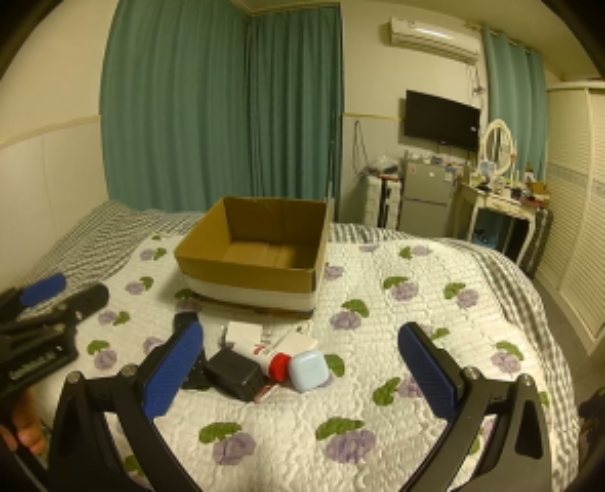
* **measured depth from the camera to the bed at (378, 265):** 45.0 cm
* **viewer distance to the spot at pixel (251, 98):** 189.2 cm
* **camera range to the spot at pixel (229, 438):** 17.8 cm
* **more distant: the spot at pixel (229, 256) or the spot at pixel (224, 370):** the spot at pixel (229, 256)
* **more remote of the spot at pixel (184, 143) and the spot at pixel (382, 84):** the spot at pixel (382, 84)
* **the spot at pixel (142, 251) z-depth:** 47.6 cm
